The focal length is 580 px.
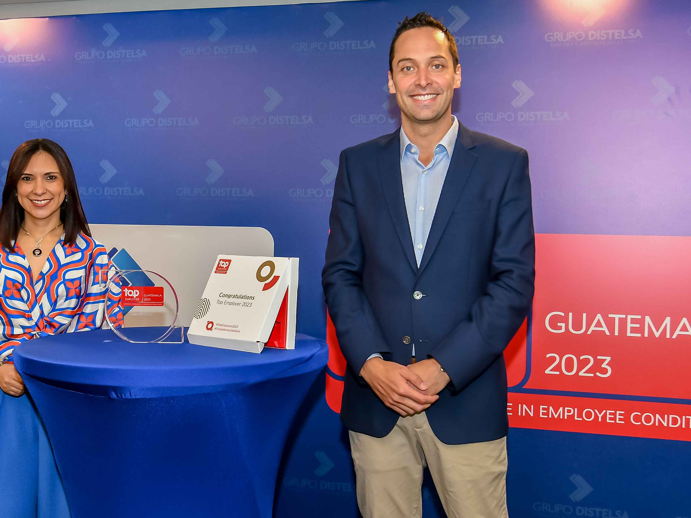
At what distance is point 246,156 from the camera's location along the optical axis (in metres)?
2.70

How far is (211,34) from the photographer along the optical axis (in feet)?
8.91

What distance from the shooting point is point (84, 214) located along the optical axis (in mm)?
2448

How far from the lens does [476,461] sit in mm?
1608

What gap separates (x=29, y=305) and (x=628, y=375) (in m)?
2.26

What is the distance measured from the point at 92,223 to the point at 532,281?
2197 millimetres

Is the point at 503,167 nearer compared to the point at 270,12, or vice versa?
the point at 503,167

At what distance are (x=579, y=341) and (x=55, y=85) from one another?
8.98ft

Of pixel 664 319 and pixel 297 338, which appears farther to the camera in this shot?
pixel 664 319

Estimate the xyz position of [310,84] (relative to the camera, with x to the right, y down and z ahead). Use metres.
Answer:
(-0.16, -0.79, 2.64)

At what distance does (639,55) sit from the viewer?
237cm

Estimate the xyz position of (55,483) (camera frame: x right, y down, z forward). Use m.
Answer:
(-0.87, 0.68, 1.75)

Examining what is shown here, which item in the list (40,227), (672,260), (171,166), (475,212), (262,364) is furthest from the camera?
(171,166)

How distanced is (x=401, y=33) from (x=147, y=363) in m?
1.16

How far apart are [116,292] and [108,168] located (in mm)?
1209

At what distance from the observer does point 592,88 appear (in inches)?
95.1

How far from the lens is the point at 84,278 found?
1900 millimetres

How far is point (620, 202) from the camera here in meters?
2.41

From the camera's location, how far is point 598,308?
7.96 feet

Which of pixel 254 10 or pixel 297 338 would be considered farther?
pixel 254 10

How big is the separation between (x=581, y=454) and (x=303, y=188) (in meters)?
1.66

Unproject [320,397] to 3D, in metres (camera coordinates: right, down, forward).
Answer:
(-0.11, 0.64, 2.70)

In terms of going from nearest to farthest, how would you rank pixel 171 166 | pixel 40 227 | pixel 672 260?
pixel 40 227
pixel 672 260
pixel 171 166
